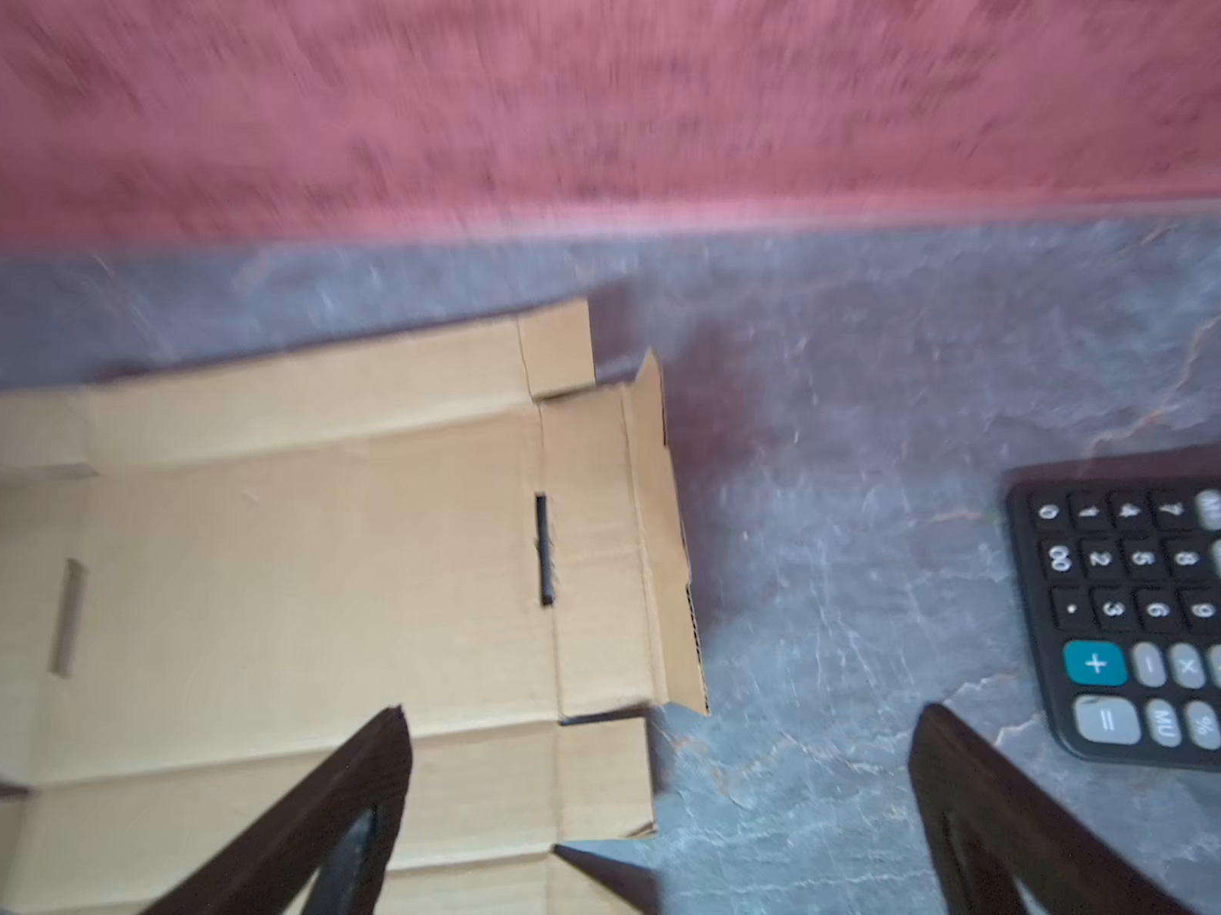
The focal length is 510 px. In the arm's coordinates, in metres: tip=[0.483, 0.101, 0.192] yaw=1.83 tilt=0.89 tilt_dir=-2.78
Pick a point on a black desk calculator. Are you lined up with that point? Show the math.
Black desk calculator: at (1199, 626)
Where the gripper would land if lowered straight down: (692, 707)
Gap right in the image ≈ 0.224 m
Gap up in the image ≈ 0.029 m
Image right, in the arm's axes = (cos(yaw), sin(yaw)) = (cos(1.83), sin(1.83)) = (-0.256, 0.967)
Image up, in the arm's axes = (-sin(yaw), cos(yaw)) = (-0.967, -0.256)
Move = gap right * image right + gap up * image up = 0.224 * (-0.256, 0.967) + 0.029 * (-0.967, -0.256) = (-0.085, 0.209) m
Goal = tip + move = (0.483, 0.101) + (-0.085, 0.209) = (0.398, 0.310) m
Distance to move = sqrt((-0.085)^2 + 0.209^2) = 0.226 m
Lined up (within 0.02 m)? 0.226 >= 0.02, so no
